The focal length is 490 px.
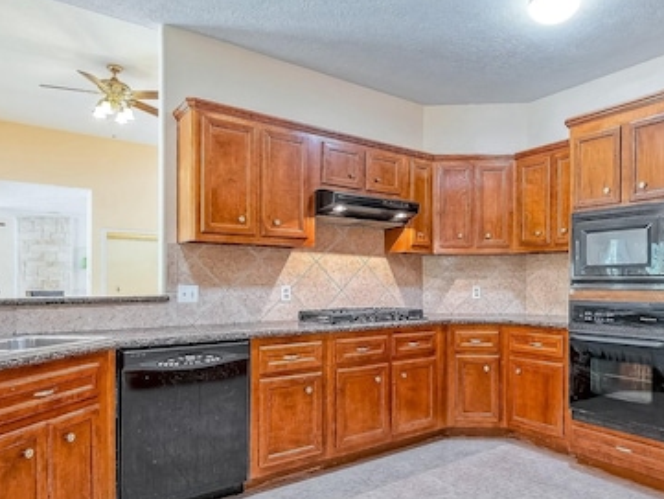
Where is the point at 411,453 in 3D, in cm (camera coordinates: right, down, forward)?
(56, 143, 332)

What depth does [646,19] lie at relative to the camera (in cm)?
276

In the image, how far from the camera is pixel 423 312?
167 inches

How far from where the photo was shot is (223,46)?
3.60 metres

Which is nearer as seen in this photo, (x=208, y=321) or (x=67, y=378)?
(x=67, y=378)

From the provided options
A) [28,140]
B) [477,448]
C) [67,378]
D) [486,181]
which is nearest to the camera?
[67,378]

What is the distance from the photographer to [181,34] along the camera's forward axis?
11.4ft

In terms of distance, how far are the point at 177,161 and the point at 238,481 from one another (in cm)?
200

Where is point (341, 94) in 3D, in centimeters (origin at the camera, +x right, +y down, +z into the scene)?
(11, -122, 407)

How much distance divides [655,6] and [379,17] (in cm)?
160

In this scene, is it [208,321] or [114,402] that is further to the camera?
[208,321]

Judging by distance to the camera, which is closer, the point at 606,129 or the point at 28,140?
the point at 606,129

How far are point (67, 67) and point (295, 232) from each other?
252 cm

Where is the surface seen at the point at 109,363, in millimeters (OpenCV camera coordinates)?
(-1014, 547, 2520)

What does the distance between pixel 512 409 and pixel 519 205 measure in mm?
1645

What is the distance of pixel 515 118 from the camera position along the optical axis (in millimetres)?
4217

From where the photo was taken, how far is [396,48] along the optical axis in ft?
11.3

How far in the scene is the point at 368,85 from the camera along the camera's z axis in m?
4.11

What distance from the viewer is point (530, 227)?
3795mm

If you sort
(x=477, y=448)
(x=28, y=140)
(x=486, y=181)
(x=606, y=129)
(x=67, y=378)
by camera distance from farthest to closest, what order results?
(x=28, y=140) → (x=486, y=181) → (x=477, y=448) → (x=606, y=129) → (x=67, y=378)

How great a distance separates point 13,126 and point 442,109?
4.68m

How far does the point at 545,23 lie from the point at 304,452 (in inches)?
115

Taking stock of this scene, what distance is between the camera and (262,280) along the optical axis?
12.1ft
